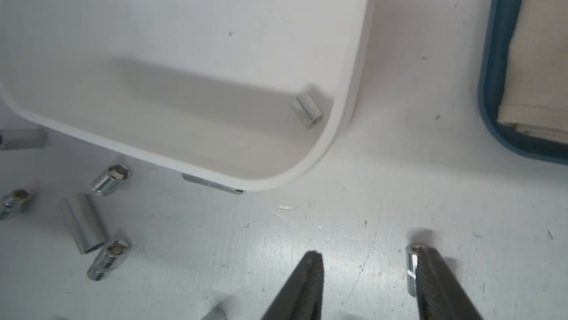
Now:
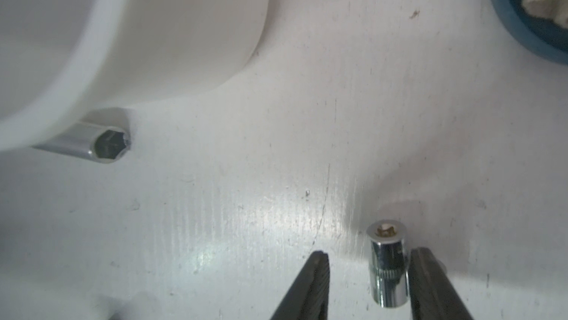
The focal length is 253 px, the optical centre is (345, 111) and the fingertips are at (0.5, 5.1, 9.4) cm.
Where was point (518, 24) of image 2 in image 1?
[494, 130]
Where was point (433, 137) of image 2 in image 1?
[447, 190]
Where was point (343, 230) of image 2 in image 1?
[388, 248]
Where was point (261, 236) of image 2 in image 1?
[332, 250]
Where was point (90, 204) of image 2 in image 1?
[214, 221]
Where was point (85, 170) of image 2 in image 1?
[215, 197]
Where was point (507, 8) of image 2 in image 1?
[488, 121]
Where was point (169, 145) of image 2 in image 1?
[276, 185]
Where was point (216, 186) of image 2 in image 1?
[304, 214]
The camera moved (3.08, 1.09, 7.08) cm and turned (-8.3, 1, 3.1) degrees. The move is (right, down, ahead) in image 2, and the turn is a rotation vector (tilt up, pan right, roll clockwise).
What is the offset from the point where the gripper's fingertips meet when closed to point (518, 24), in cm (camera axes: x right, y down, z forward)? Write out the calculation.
Same point in image 1: (494, 130)
Lens distortion: small, but non-square pixels can throw off triangulation
Depth by eye ≈ 8.5 cm
Right of the camera ≈ 5.8 cm
Down from the camera ≈ -2.7 cm
From the fingertips = (right, down, depth) - fingertips = (5.8, -2.7, 8.5) - (0.5, 5.1, 9.4) = (5.3, -7.8, -0.9) cm
Between the fingers? no
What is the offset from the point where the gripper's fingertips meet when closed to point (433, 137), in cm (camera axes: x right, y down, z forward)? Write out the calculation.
Same point in image 1: (447, 190)
Lens distortion: small, but non-square pixels can throw off triangulation
Depth by eye ≈ 10.1 cm
Right of the camera = (x - centre x) * depth / focal length = (433 - 345) * 10.1 / 253 = 3.5 cm
Down from the camera = (y - centre y) * depth / focal length = (137 - 111) * 10.1 / 253 = 1.0 cm
From the fingertips = (right, down, depth) - fingertips = (3.5, 1.0, 10.1) - (0.5, 5.1, 9.4) = (3.0, -4.1, 0.7) cm
Between the fingers? no
